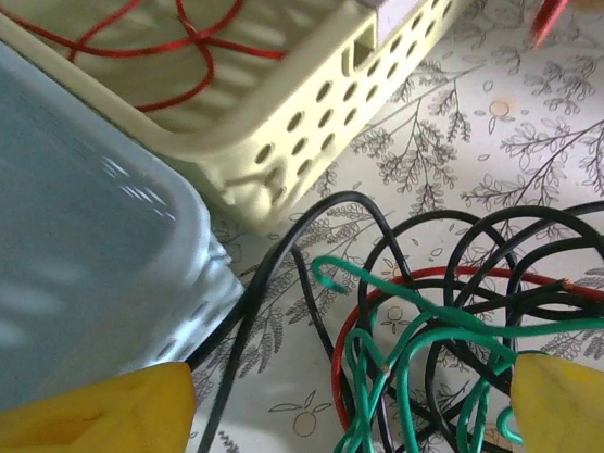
The range from the camera to the basket seen at 261,154 is 0.134 m.
For a straight-on approach to the basket seen at 261,154, shift the end effector 0.028 m to the left and 0.034 m up.
